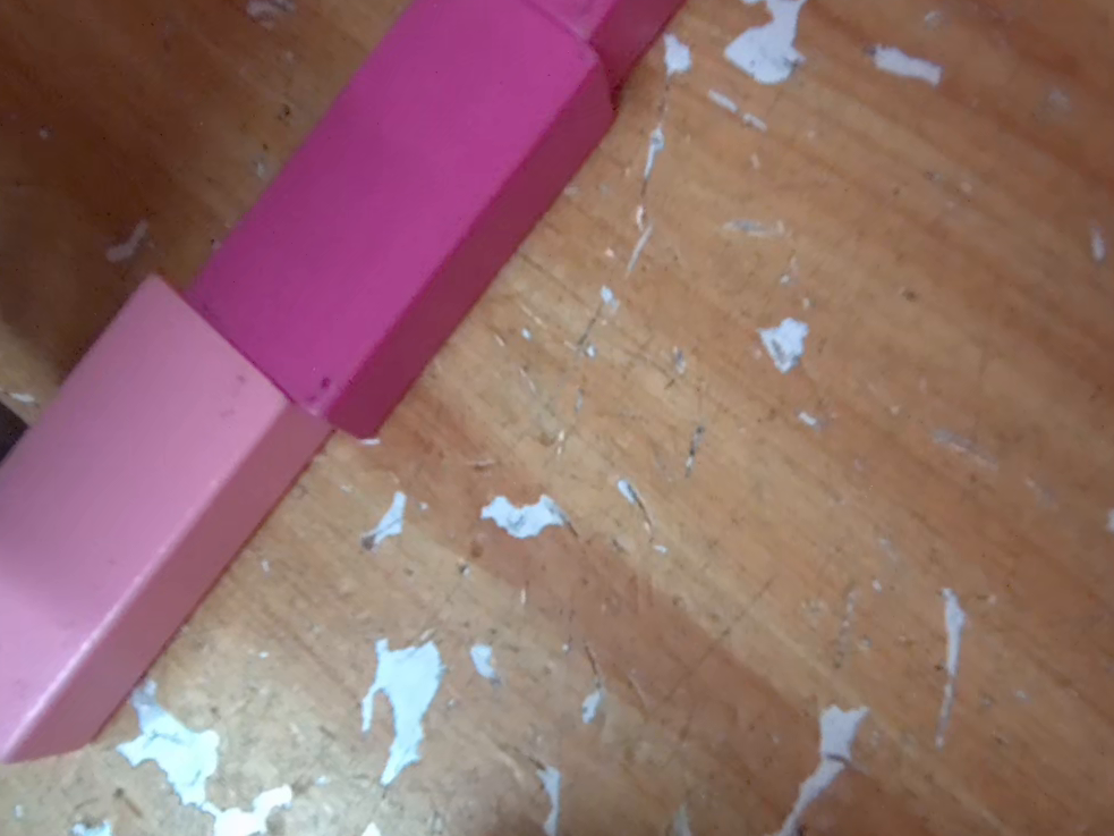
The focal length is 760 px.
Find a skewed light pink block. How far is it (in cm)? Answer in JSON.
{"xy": [134, 489], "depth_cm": 10.9}
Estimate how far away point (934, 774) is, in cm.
10.2
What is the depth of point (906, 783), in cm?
10.3
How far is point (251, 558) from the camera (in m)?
0.12
